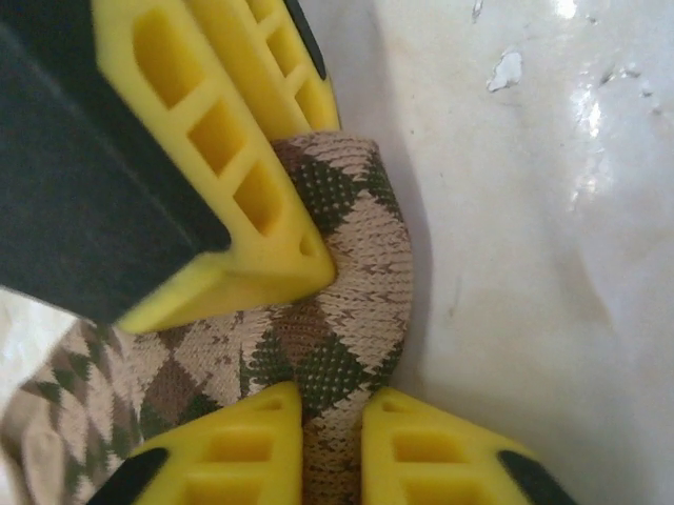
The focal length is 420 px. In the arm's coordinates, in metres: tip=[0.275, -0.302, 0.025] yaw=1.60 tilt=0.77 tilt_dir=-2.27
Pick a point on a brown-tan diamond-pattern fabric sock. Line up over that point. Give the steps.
Brown-tan diamond-pattern fabric sock: at (111, 389)
Spot straight below the gripper: (364, 392)
Offset right in the picture: about -0.107 m
Offset up in the picture: about -0.016 m
Picture right, in the arm's axes = (cos(yaw), sin(yaw)) = (cos(1.60), sin(1.60)) = (-0.029, 1.000)
Picture up, in the arm's axes = (-sin(yaw), cos(yaw)) = (-1.000, -0.029)
Move = offset right * picture right + offset up * picture up = -0.107 * (-0.029, 1.000) + (-0.016) * (-1.000, -0.029) = (0.019, -0.107) m
Goal = tip + move = (0.275, -0.302) + (0.019, -0.107) = (0.294, -0.409) m
Distance to move = sqrt(0.019^2 + (-0.107)^2) = 0.109 m
Lined up to begin with (within 0.02 m)? 0.109 >= 0.02, so no
